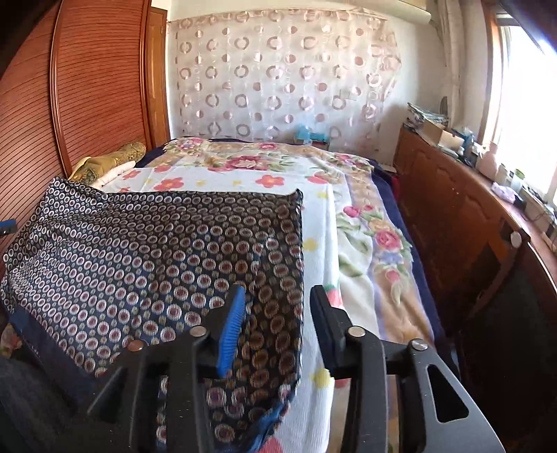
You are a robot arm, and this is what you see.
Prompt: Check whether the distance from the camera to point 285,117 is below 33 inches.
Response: Nope.

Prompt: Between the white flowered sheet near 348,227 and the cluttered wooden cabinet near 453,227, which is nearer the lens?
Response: The white flowered sheet.

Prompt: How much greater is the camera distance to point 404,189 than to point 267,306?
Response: Roughly 55.5 inches.

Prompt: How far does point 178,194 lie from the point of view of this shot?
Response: Roughly 13.1 inches.

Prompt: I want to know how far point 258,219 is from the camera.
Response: Roughly 11.1 inches.

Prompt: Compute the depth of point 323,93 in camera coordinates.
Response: Roughly 64.1 inches.

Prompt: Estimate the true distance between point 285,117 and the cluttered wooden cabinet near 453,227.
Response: Roughly 66.9 inches.

